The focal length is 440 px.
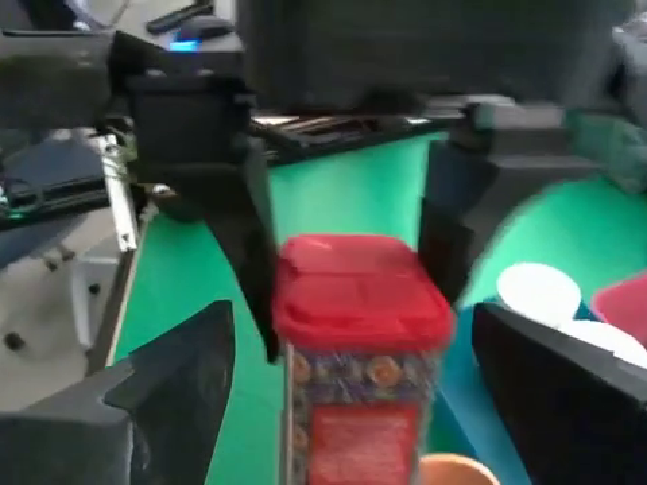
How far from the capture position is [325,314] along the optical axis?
0.111 meters

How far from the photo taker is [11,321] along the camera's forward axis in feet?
5.639

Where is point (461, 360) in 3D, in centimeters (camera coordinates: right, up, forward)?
(11.4, -9.8, 36.3)

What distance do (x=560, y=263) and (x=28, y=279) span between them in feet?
6.956

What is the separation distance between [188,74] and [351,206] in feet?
1.459

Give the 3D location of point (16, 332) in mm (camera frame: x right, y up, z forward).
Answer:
(-1202, -352, 1667)

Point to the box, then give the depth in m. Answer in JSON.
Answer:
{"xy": [353, 353], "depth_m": 0.109}

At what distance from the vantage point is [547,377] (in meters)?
0.077

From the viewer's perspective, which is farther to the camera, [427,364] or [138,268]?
[138,268]

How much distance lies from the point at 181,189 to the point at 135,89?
0.085 ft

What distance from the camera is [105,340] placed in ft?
1.485

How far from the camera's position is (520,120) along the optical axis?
0.119 m

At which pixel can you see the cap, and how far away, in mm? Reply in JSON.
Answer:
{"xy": [357, 303], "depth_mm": 116}

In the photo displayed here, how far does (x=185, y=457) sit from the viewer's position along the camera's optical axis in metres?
0.077

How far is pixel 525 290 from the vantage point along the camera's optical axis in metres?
0.282

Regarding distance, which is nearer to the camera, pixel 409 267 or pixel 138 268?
pixel 409 267

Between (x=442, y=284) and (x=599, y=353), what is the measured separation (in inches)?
2.47

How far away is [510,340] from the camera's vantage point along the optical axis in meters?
0.089
